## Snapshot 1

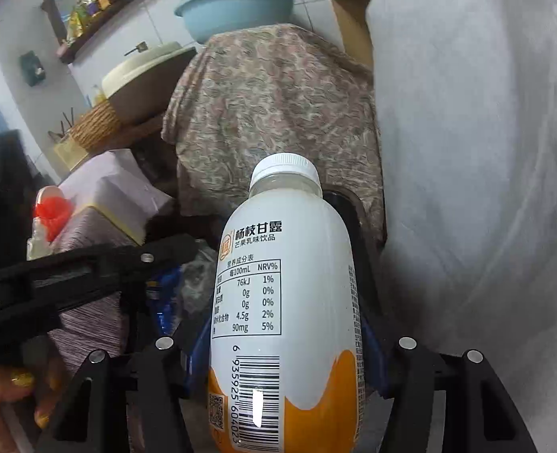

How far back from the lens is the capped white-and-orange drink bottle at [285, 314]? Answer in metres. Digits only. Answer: 0.071
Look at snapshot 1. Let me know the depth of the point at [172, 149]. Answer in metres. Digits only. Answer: 0.652
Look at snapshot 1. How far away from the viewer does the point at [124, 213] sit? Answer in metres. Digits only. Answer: 0.297
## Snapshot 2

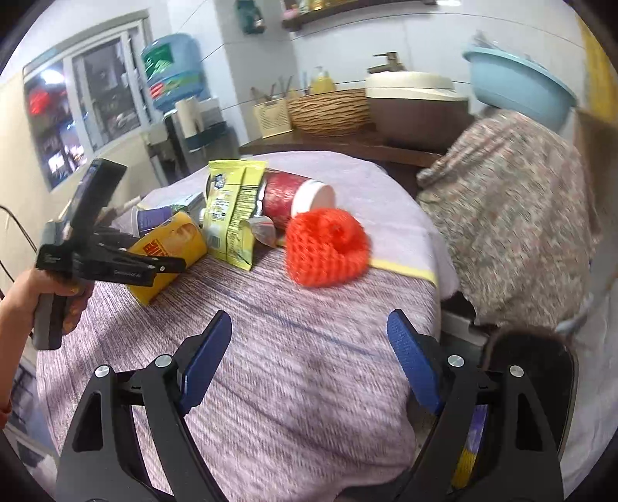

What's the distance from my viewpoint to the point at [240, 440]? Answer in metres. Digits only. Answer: 0.117
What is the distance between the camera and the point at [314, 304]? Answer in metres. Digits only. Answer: 0.203
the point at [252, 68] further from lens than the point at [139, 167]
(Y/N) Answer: N.
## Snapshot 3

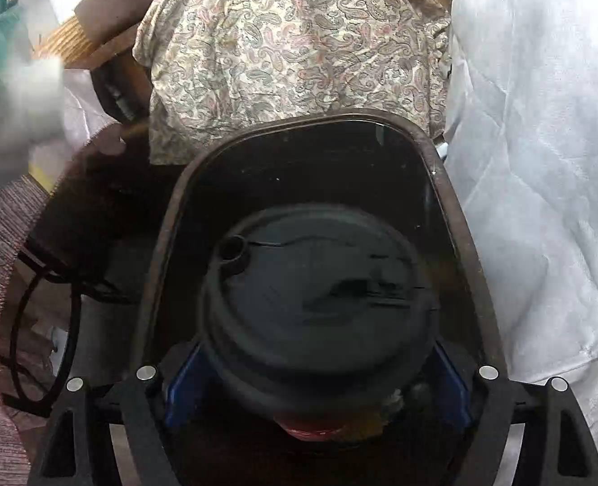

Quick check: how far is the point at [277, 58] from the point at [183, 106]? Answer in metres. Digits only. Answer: 0.206
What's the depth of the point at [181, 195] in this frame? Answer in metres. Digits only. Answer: 0.214
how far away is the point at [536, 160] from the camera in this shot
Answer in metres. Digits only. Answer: 0.101
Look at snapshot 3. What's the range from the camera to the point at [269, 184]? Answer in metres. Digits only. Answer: 0.281
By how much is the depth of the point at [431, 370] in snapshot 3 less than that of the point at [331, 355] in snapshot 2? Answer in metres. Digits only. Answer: 0.076
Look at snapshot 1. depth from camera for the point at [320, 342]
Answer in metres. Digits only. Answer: 0.067
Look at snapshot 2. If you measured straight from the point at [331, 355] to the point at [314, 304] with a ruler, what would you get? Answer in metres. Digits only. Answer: 0.052
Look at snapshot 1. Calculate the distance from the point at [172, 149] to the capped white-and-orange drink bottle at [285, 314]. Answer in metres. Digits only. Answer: 0.707
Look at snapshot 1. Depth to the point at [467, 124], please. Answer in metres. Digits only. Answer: 0.115
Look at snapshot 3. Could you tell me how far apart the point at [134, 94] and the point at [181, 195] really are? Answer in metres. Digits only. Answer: 0.488
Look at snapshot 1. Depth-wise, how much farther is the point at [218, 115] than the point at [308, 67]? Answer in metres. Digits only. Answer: 0.075
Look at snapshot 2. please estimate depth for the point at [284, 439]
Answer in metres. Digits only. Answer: 0.116
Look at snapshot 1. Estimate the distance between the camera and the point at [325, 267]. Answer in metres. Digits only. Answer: 0.082
